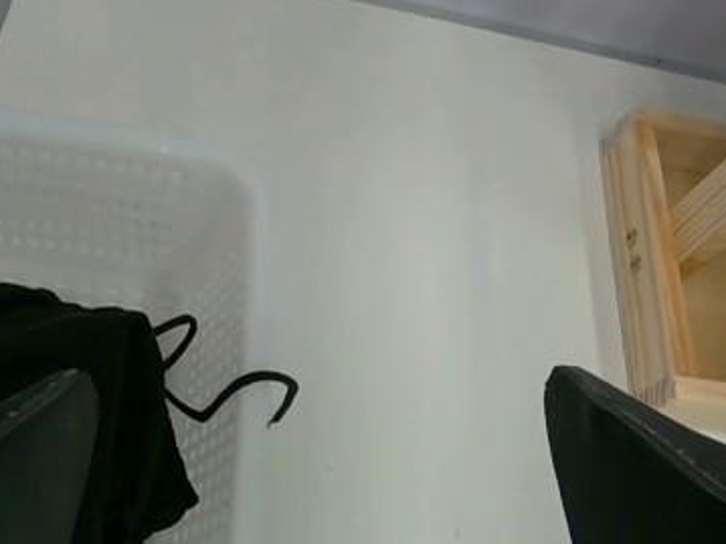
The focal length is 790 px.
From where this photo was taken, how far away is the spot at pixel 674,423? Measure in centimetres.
11.3 centimetres
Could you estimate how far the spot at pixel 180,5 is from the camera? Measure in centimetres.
61.9 centimetres
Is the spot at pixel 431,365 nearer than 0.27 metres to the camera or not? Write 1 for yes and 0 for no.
0
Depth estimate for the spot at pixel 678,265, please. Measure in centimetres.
55.4 centimetres
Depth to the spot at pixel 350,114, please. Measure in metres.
0.610 metres
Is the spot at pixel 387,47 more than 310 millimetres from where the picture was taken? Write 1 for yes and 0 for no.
1
